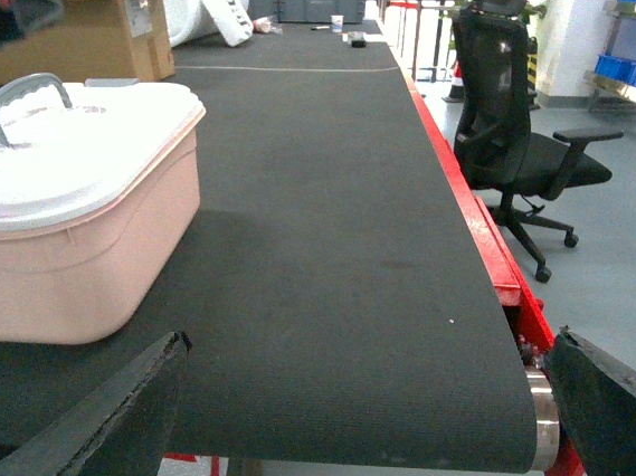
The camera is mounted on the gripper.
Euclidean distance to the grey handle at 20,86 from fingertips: 0.438m.
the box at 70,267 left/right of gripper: Left.
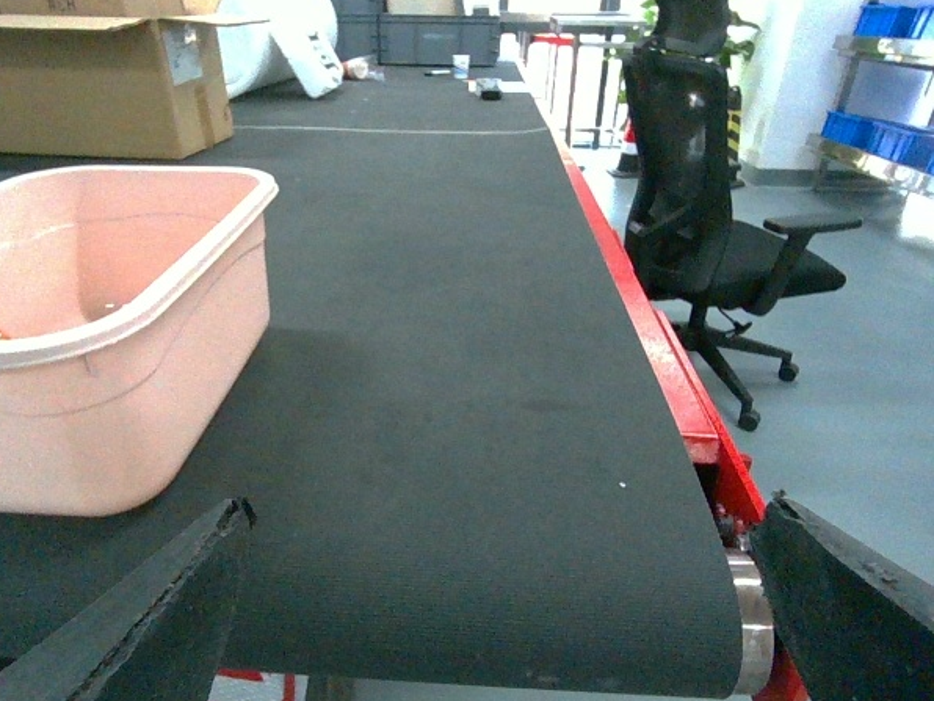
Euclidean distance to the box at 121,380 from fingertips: 0.302m.
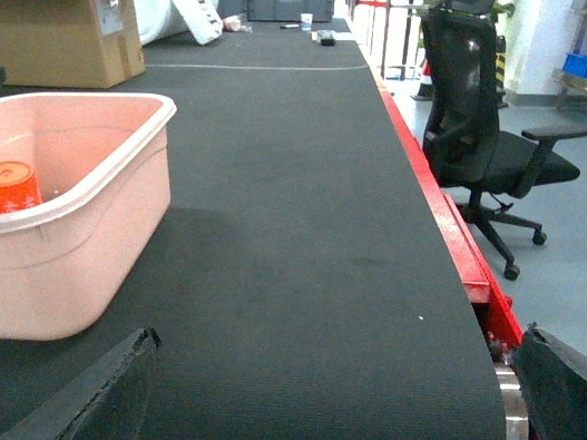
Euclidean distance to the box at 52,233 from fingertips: 0.294m.
